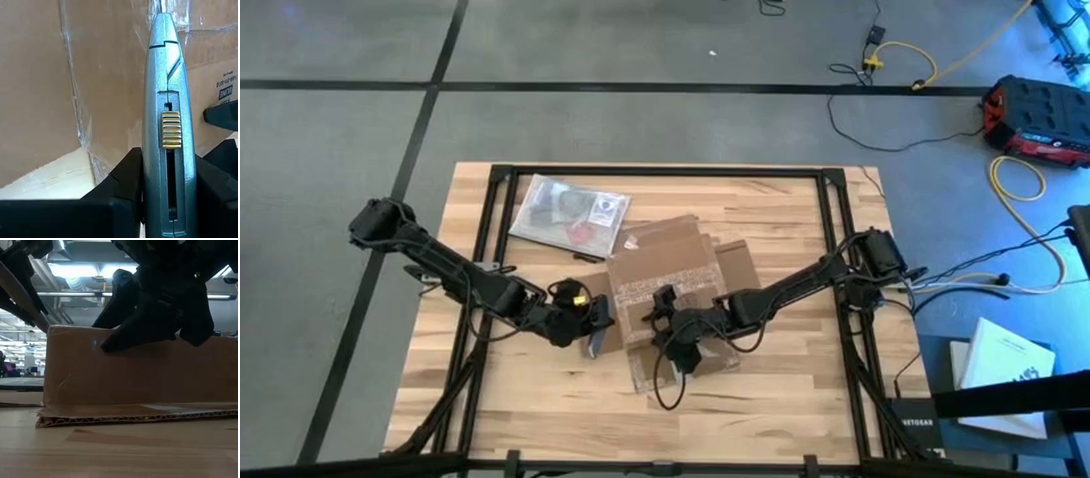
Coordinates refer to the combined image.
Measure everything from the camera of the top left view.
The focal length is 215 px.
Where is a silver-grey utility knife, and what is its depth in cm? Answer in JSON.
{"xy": [164, 99], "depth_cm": 8.2}
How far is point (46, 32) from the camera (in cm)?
16.1
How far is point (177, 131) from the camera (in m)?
0.077
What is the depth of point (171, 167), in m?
0.076
